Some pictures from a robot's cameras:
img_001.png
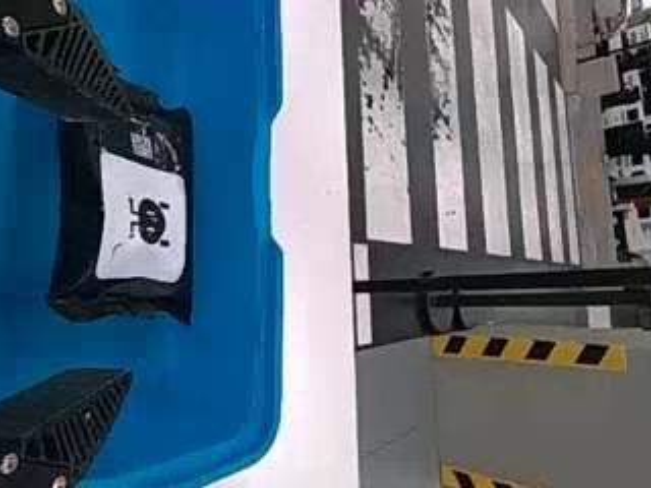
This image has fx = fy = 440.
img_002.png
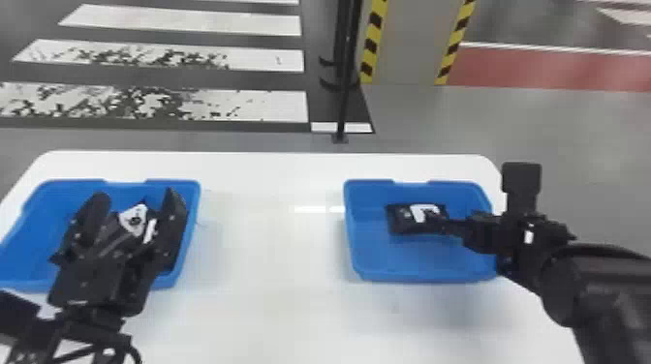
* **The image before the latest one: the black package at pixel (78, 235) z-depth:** 0.7 feet
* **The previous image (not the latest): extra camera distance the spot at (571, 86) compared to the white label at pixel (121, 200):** 17.7 feet
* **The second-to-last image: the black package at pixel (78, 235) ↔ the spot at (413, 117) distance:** 7.7 feet
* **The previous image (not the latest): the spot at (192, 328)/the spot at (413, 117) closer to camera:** the spot at (192, 328)
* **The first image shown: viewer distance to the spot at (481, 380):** 7.1 feet
